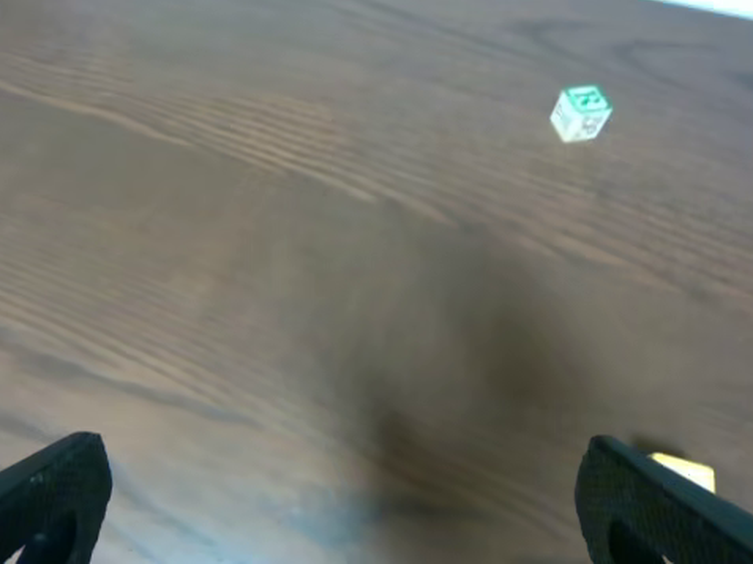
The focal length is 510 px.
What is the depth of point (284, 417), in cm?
30.7
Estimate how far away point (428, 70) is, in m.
0.458
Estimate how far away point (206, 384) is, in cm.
31.7
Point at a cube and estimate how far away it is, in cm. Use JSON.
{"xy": [581, 112], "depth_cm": 39.5}
